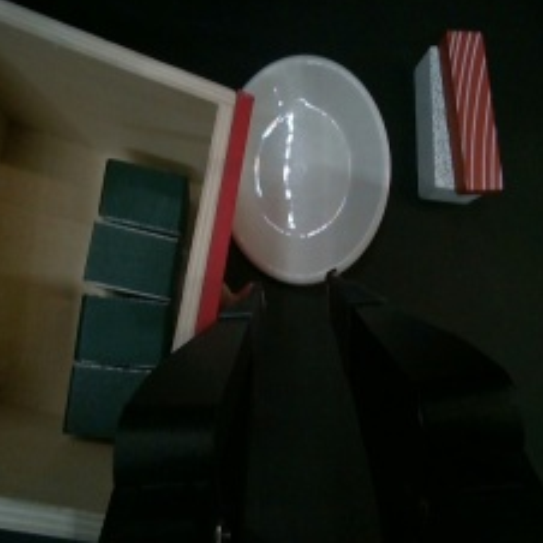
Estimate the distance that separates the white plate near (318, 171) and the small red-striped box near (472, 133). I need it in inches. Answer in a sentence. The real-world distance between the white plate near (318, 171) and the small red-striped box near (472, 133) is approximately 3.7 inches.
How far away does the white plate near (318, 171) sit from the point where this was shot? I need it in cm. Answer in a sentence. Relative to the camera, the white plate near (318, 171) sits at a depth of 23.6 centimeters.
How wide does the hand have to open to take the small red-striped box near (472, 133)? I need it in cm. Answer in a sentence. The small red-striped box near (472, 133) is approximately 2.7 centimeters in width.
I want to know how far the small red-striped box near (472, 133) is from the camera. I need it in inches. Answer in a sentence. The estimated depth of the small red-striped box near (472, 133) from the camera is 8.9 inches.
